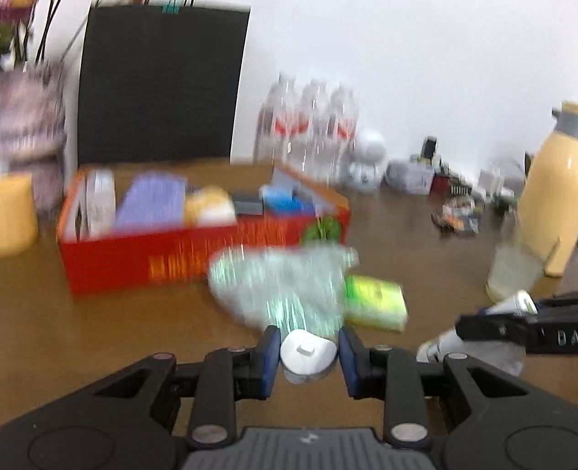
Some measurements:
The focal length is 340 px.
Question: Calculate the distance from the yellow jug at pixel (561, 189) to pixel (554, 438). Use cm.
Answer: 56.4 cm

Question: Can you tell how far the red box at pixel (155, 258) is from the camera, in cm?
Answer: 31.5 cm

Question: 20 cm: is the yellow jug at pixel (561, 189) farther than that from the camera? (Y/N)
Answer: Y

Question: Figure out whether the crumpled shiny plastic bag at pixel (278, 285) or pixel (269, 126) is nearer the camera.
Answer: The crumpled shiny plastic bag at pixel (278, 285)

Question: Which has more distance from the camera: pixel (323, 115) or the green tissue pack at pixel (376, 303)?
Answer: Pixel (323, 115)

